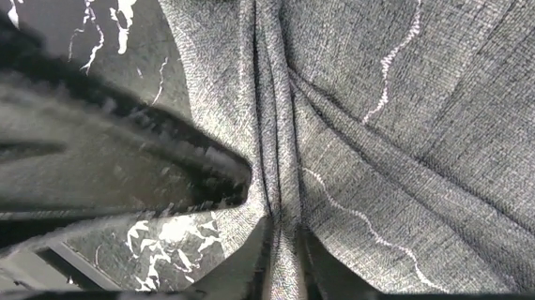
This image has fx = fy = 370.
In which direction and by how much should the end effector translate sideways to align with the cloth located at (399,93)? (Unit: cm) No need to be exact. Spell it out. right: four centimetres
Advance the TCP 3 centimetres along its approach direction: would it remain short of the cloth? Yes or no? no
